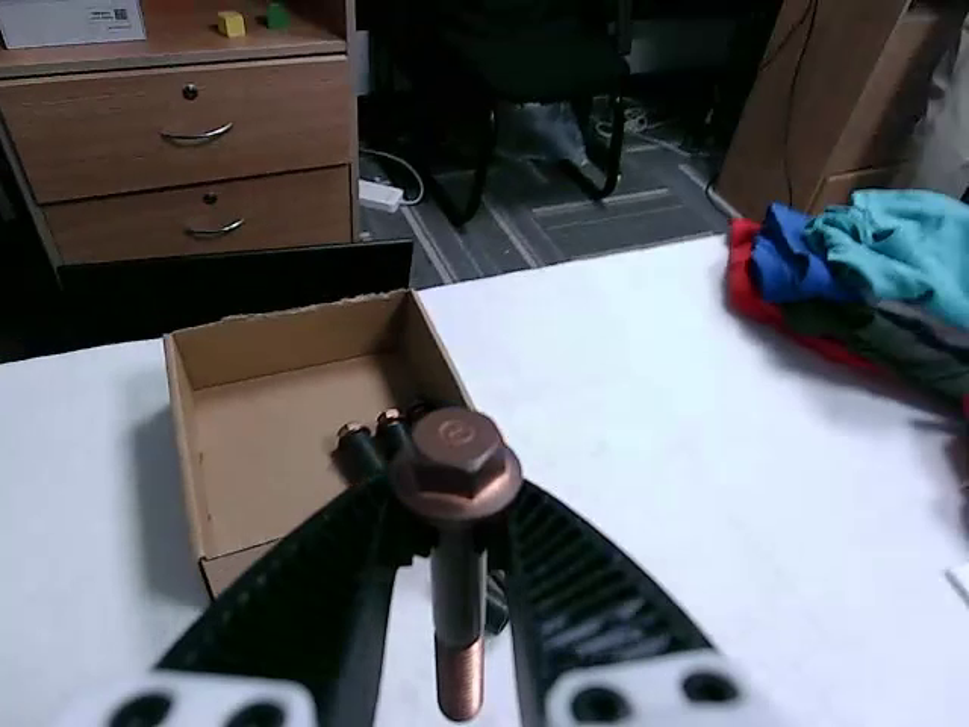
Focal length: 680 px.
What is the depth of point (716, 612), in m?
0.361
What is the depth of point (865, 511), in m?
0.416
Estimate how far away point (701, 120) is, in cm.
251.5
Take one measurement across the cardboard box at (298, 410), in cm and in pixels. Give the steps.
Actual size ≈ 15.9 cm
Opposite edges: (182, 469), (438, 341)
Size in pixels = sqrt((438 - 182)^2 + (469 - 341)^2) = 286 px
